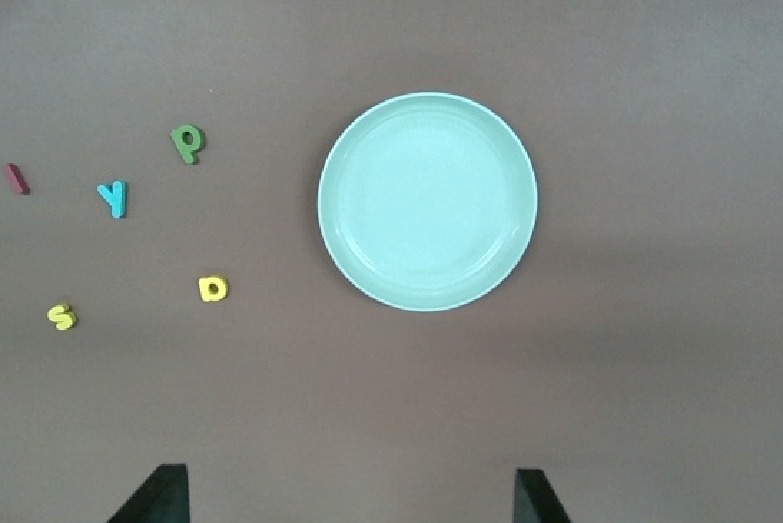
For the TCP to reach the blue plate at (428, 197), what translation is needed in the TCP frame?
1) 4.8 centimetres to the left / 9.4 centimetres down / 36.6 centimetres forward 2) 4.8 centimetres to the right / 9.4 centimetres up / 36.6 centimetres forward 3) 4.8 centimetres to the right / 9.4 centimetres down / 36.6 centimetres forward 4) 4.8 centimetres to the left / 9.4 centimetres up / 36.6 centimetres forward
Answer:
2) 4.8 centimetres to the right / 9.4 centimetres up / 36.6 centimetres forward
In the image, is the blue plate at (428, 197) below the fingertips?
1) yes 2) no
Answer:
2) no
